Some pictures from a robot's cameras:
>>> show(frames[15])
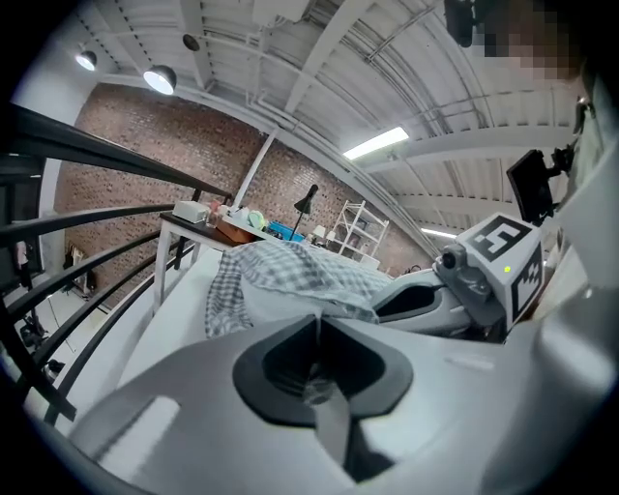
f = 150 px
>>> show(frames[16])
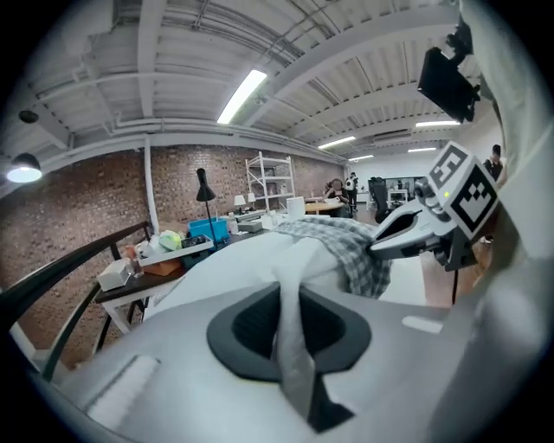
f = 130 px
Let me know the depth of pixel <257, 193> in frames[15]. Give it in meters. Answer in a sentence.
Pixel <257, 193> in frames[15] sits about 2.7 metres away.

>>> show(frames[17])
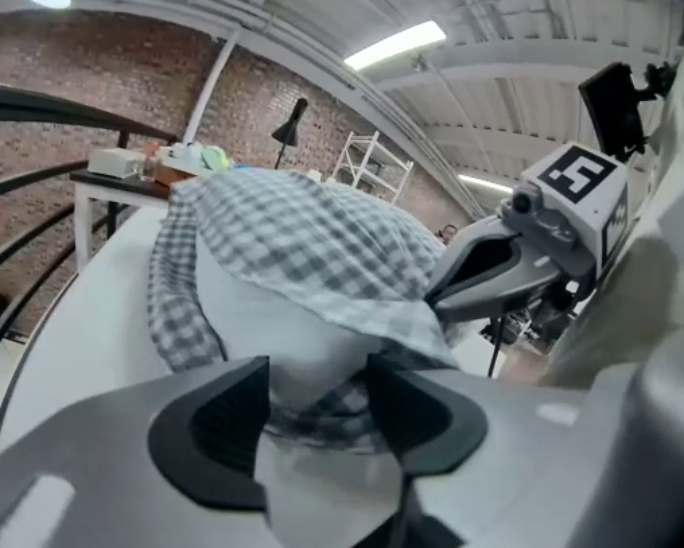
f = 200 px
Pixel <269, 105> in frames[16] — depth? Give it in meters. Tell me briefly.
Estimated at 1.9 metres.

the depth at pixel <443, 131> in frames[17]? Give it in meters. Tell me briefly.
Looks like 3.0 metres.

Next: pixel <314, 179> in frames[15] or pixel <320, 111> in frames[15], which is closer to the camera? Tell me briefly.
Pixel <320, 111> in frames[15], I think.

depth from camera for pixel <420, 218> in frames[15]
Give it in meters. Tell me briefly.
Maybe 4.3 metres.

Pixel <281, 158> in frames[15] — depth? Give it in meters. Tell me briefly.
Maybe 2.7 metres.

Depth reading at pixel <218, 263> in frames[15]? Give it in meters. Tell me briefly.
0.4 metres, roughly.

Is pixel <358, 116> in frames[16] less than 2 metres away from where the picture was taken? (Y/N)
N.

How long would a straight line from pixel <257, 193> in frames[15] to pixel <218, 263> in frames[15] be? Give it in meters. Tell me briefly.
Just about 2.6 metres.

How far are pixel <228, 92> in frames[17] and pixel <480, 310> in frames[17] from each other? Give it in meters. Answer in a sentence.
That's roughly 3.2 metres.

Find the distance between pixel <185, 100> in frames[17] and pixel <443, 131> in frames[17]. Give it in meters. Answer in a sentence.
They're about 4.1 metres apart.

